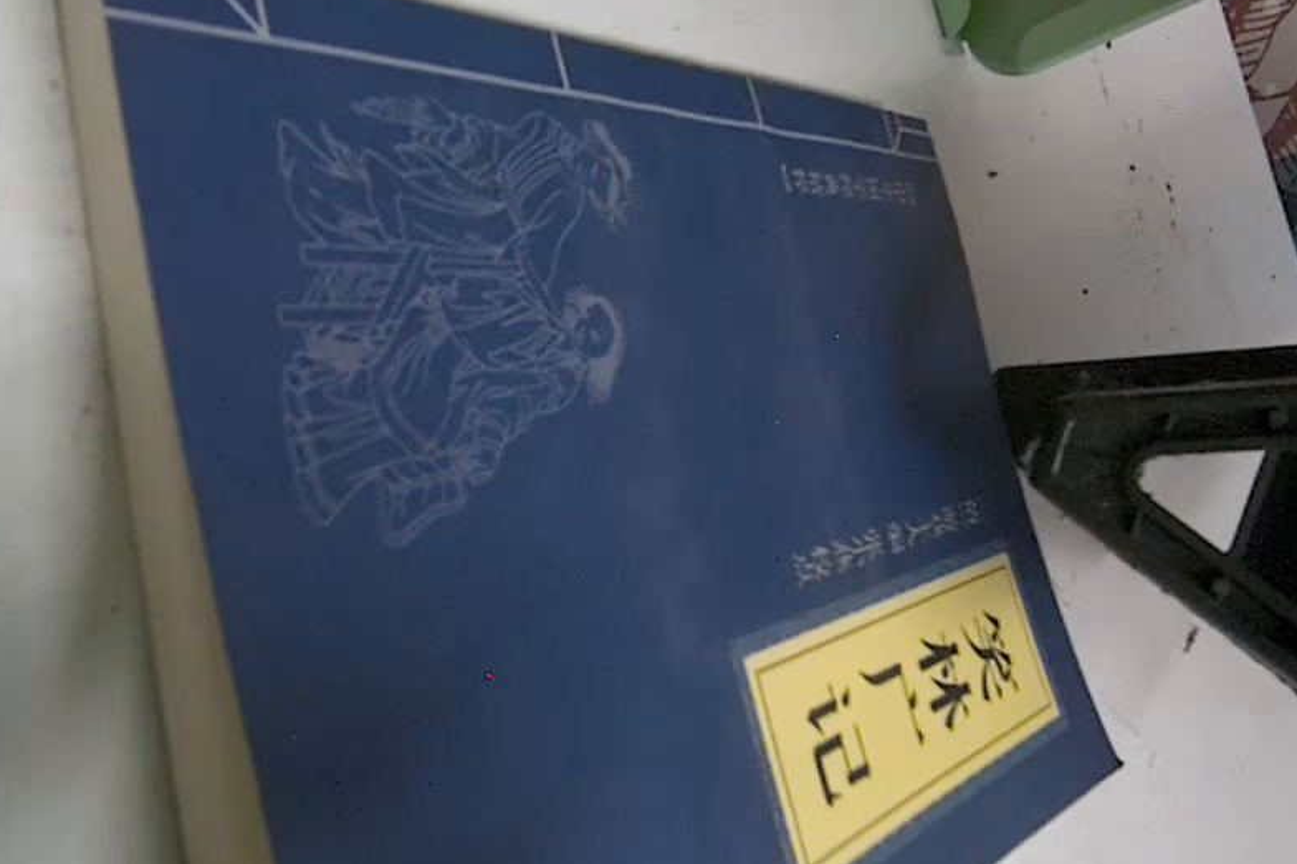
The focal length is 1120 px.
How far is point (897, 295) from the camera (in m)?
0.210
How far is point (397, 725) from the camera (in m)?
0.113
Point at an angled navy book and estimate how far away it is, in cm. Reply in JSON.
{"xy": [624, 681], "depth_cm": 13.7}
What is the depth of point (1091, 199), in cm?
33.6
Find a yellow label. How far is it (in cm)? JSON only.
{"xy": [889, 702], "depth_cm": 17.7}
